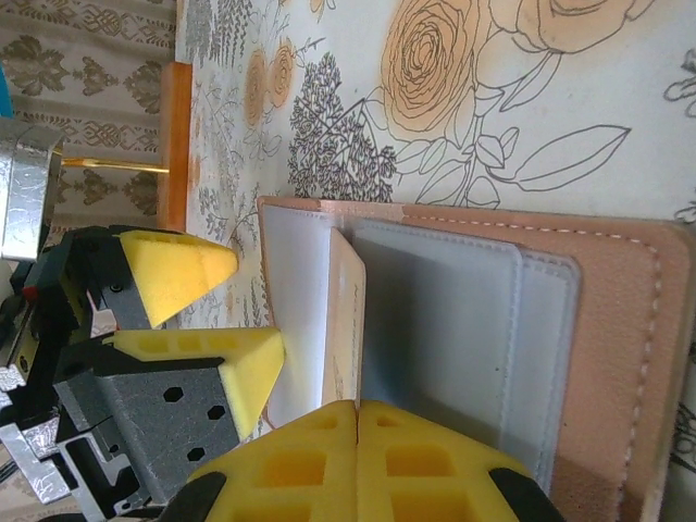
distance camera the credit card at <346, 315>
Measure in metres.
0.112 m or so.
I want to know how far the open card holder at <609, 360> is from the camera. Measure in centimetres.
Estimated at 6.2 cm.
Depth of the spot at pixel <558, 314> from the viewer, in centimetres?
Roughly 6.9 cm.
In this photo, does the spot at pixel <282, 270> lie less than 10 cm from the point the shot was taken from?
Nope
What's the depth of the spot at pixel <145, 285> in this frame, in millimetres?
About 236 mm.
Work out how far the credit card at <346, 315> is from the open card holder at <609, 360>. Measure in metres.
0.064 m or so.
